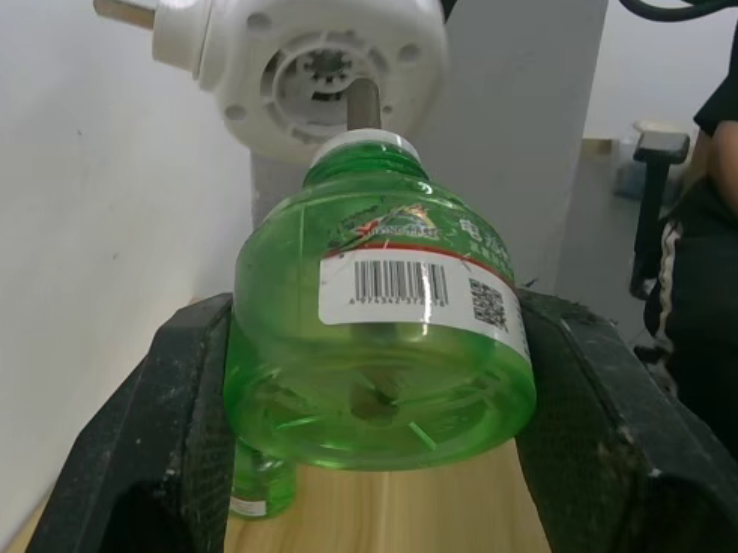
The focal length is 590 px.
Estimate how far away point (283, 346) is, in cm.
6.9
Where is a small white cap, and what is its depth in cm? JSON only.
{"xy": [352, 137], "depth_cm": 10.7}
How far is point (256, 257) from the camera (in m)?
0.085
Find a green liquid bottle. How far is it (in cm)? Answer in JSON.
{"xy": [378, 355], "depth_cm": 6.6}
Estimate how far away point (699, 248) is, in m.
0.975
